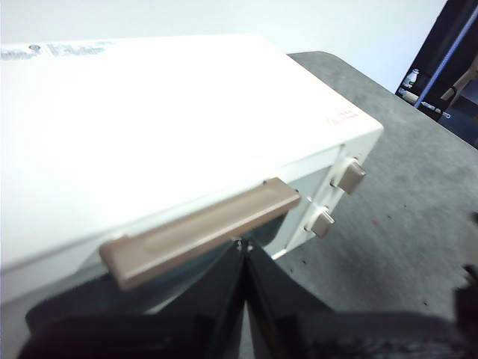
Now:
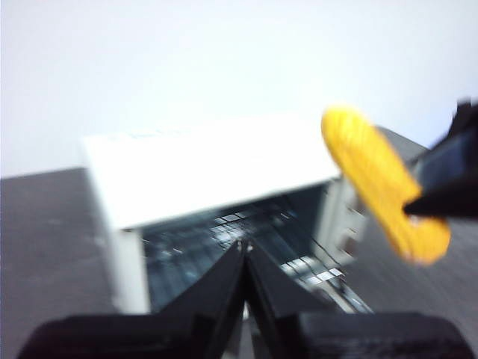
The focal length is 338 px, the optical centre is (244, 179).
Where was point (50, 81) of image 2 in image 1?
out of view
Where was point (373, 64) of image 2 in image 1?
out of view
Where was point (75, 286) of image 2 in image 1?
out of view
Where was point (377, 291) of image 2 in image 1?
[343, 270]
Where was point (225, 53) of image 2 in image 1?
out of view
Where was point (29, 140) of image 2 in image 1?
out of view
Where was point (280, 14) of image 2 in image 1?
out of view
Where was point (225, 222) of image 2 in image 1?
hidden
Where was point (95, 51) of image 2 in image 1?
out of view
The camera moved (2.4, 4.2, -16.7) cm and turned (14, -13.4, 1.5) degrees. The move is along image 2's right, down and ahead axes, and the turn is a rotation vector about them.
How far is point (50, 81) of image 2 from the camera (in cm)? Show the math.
In image 1: out of view, so can't triangulate
Depth by eye ≈ 67.0 cm
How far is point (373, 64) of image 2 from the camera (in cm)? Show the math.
In image 1: out of view, so can't triangulate
Depth by eye ≈ 101.6 cm
